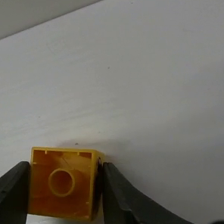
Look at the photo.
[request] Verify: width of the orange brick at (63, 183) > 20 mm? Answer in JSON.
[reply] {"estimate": true}
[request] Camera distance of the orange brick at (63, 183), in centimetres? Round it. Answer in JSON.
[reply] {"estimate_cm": 13}
